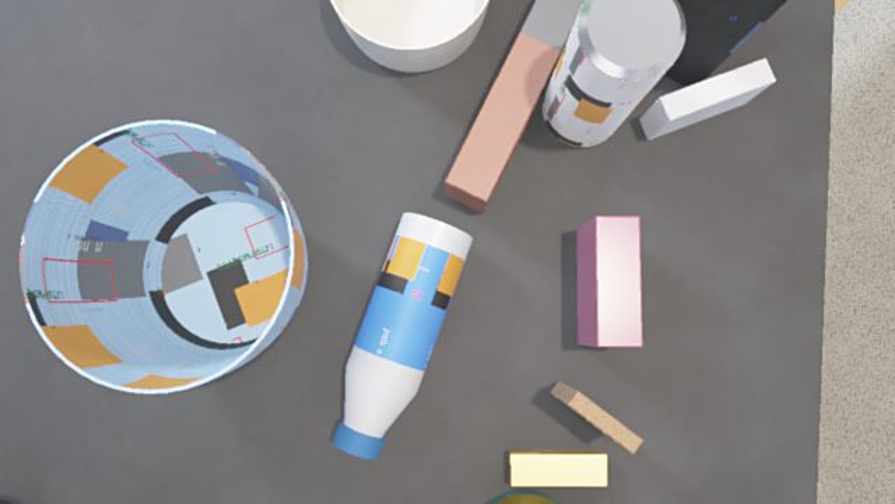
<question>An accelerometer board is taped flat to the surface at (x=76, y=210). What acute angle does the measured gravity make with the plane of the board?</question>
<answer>roughly 5 degrees</answer>
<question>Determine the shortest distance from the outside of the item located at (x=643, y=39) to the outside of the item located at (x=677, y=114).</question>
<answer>roughly 0.013 m</answer>
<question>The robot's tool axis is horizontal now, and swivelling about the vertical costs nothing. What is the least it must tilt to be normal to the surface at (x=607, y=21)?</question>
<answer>roughly 90 degrees</answer>
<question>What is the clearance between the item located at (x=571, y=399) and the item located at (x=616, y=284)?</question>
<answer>roughly 0.027 m</answer>
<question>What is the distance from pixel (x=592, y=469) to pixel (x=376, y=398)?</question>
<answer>roughly 0.142 m</answer>
